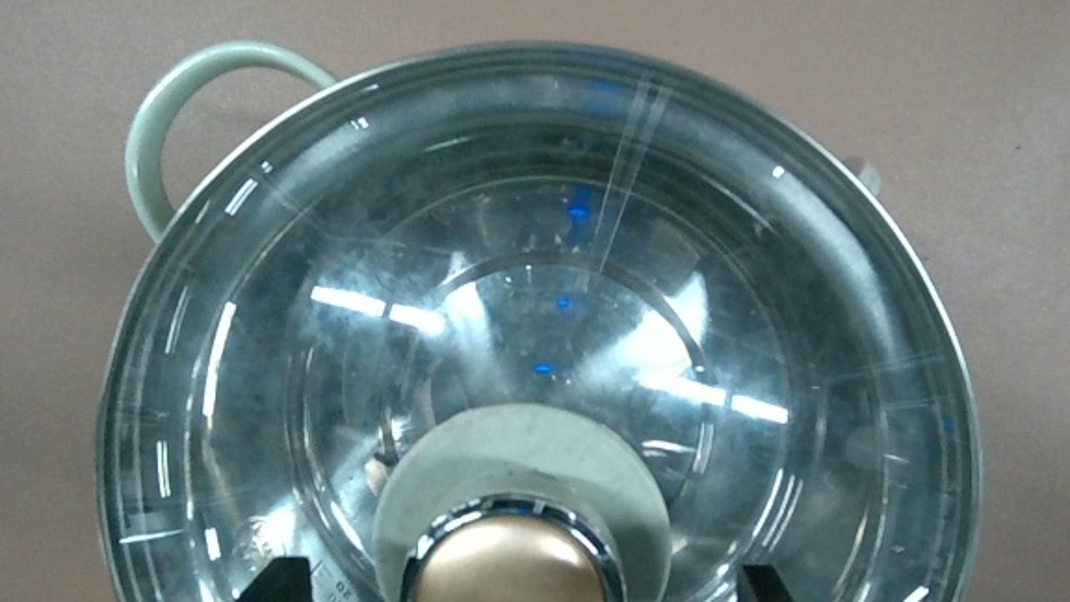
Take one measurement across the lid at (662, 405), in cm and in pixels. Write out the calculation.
Real span ≈ 22.9 cm
Endpoints: (103, 405), (972, 405)
Span in the image = 972 - 103 = 869 px
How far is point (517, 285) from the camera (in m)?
0.218
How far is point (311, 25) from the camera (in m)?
0.314
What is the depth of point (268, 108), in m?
0.318
